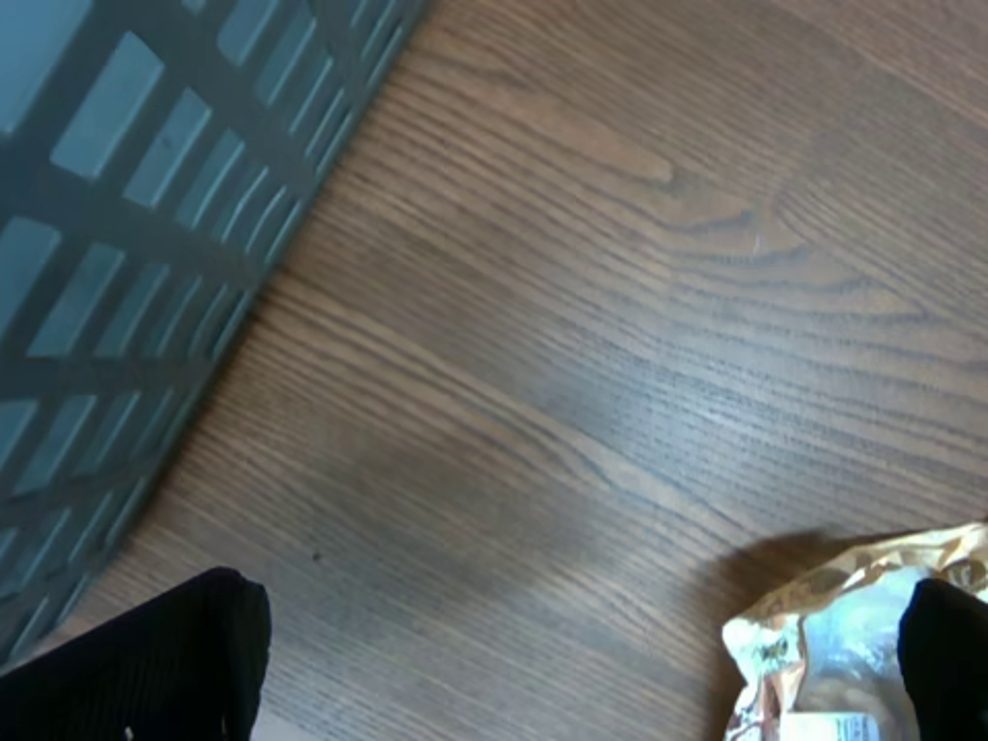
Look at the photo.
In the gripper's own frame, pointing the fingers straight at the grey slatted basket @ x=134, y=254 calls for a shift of 10.5 centimeters left and 2.8 centimeters up.
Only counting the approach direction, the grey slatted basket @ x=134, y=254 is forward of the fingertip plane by 8.3 centimeters.
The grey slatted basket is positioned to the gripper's left.
